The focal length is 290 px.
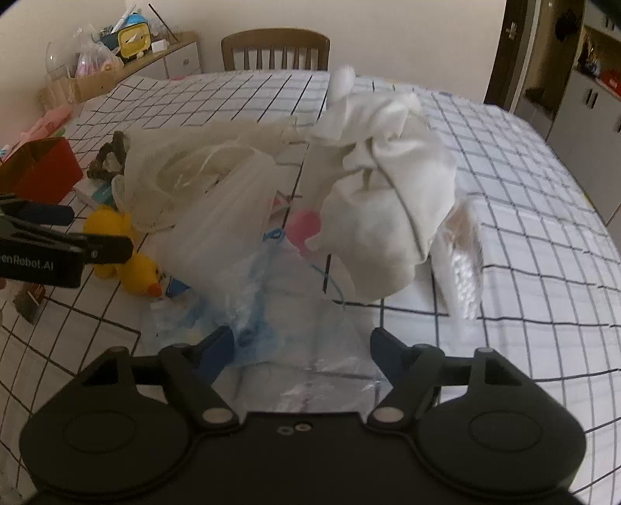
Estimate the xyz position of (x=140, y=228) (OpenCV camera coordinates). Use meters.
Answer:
(-0.146, -0.033, 0.225)

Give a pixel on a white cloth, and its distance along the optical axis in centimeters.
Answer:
(388, 128), 13.7 centimeters

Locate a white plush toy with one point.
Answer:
(372, 241)

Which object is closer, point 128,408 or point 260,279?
point 128,408

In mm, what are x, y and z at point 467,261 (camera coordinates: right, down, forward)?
(97, -2, 154)

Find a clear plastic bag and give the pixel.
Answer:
[295, 310]

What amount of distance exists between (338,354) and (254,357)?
0.162 ft

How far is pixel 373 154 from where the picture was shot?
0.448 feet

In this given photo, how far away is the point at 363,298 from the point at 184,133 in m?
0.245

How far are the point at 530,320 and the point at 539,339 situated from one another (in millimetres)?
17

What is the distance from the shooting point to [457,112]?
401 mm

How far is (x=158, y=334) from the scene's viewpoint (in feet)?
0.547

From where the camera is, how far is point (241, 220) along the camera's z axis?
0.190 metres

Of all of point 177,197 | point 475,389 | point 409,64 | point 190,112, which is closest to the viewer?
point 475,389

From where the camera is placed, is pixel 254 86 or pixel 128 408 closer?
pixel 128 408

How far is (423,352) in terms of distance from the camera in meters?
0.089

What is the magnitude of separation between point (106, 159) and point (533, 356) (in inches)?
17.53

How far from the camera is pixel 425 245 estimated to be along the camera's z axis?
5.36 inches

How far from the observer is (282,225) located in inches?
8.96

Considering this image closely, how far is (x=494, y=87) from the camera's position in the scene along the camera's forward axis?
6.691 ft
